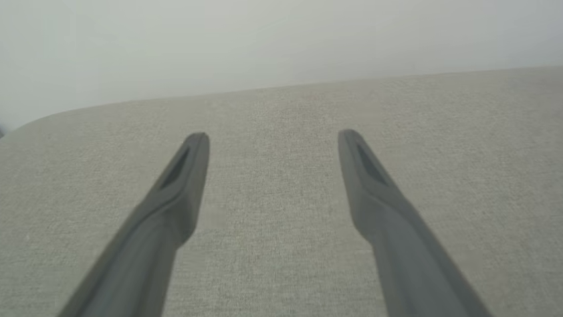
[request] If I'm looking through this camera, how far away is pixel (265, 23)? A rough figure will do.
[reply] About 58 cm.
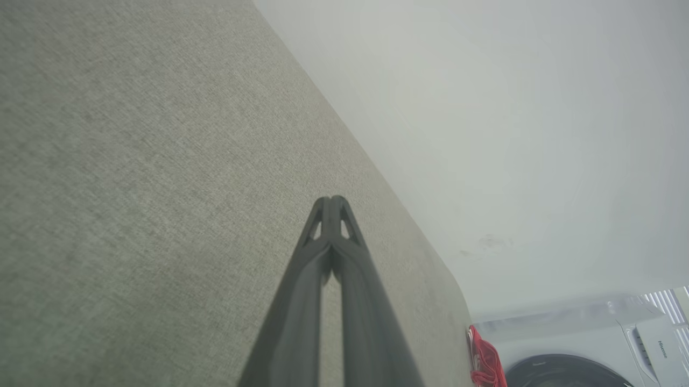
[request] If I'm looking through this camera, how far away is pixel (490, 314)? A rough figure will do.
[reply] About 113 cm.
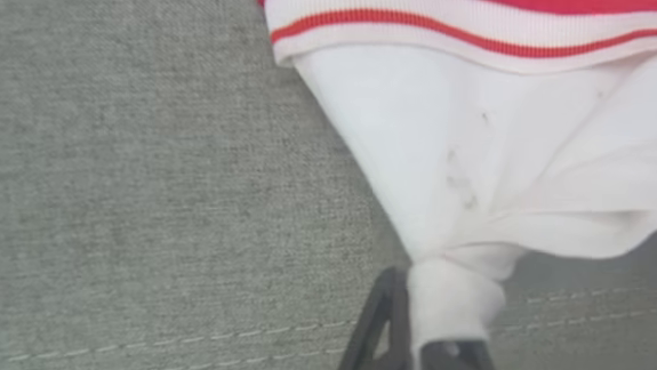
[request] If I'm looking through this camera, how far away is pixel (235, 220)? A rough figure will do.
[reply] About 16 cm.
